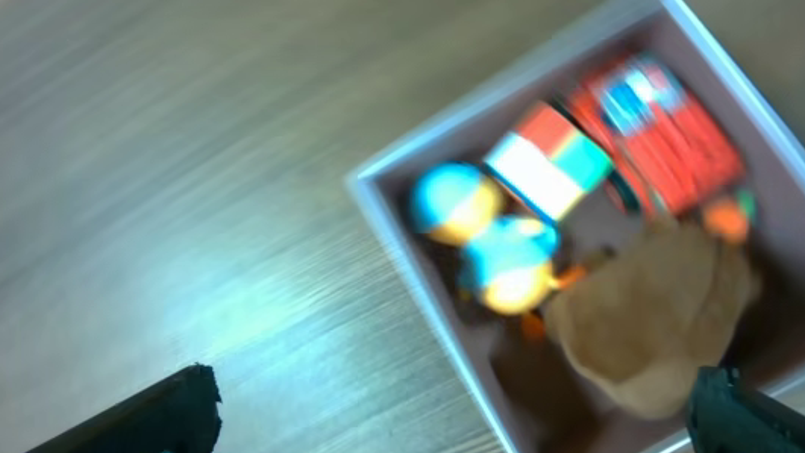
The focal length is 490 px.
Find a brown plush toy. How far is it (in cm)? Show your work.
Location: (642, 321)
Edges: (593, 382), (712, 236)
Apparent size = √((712 − 593)² + (382 − 236)²) = 188 px
Real size ≈ 9.9 cm
Depth = focal length × real size / apparent size = 490 × 9.9 / 188 = 25.8 cm
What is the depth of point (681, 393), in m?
0.240
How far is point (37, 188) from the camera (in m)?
0.402
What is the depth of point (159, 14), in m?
0.405
